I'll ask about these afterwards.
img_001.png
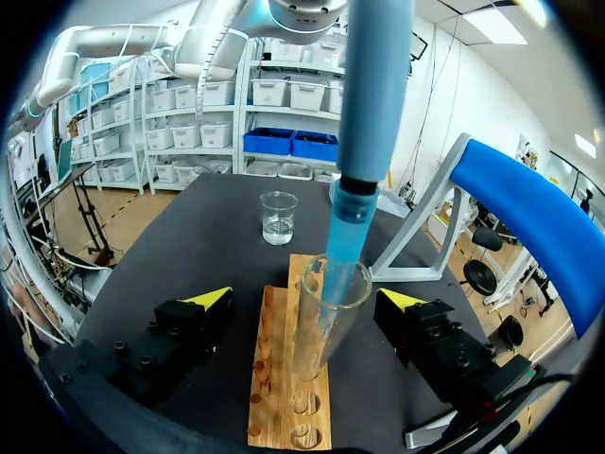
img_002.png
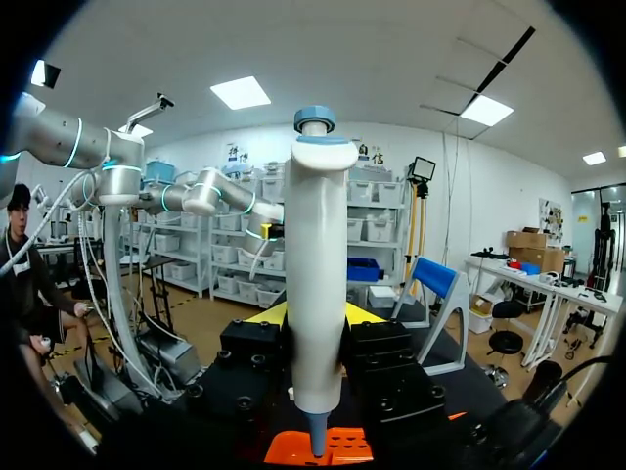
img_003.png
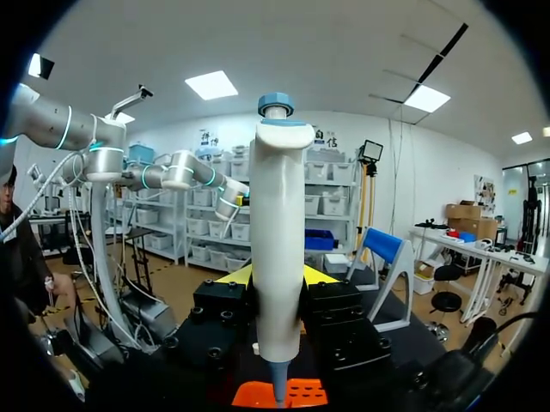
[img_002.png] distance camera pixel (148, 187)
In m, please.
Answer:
Maybe 0.729 m.
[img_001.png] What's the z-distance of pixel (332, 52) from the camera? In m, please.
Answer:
Close to 1.202 m.
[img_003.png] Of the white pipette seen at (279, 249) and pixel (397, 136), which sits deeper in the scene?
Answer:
That's pixel (397, 136).
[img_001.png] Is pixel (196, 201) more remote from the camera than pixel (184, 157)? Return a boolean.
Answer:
False
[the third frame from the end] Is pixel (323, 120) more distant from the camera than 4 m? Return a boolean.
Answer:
False
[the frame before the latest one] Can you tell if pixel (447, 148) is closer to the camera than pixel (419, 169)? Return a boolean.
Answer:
False
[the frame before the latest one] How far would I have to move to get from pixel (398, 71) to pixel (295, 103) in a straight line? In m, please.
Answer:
Just about 1.355 m.
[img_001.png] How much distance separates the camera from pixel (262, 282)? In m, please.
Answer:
The camera is 0.296 m from pixel (262, 282).
